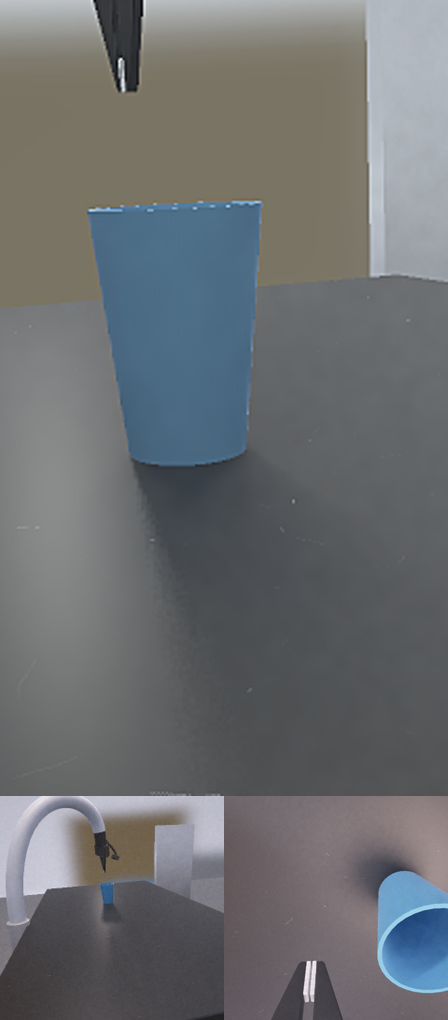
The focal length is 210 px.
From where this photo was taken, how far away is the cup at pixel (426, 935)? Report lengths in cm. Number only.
20.5

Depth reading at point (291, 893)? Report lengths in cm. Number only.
25.3

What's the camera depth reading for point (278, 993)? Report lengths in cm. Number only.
32.9

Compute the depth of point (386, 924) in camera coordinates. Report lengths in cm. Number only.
14.5

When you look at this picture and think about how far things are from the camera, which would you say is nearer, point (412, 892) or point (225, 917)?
point (412, 892)

